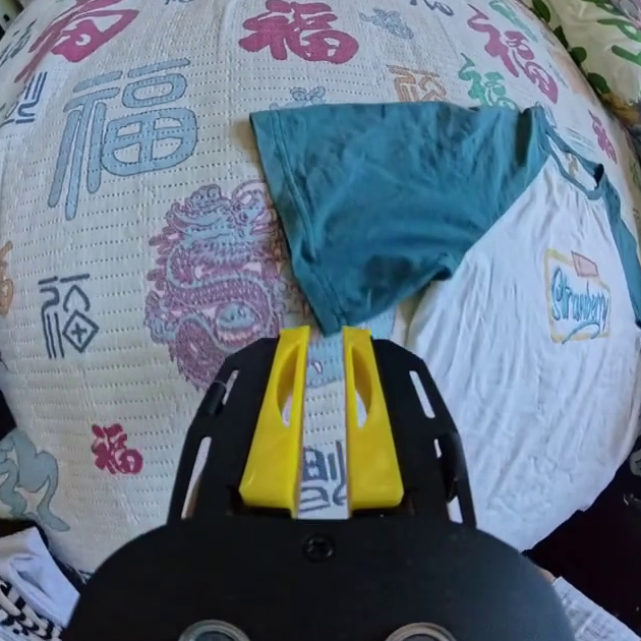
<question>How far are the surface at (271, 266) and the surface at (127, 454) from each other?</question>
<answer>19.4 centimetres</answer>
<question>Work out how far the surface at (135, 351) is from the camera's viewpoint.</question>
<answer>19.1 centimetres</answer>
<question>Are the camera and the surface at (266, 211) separated by more than 8.7 centimetres?</question>
<answer>yes</answer>
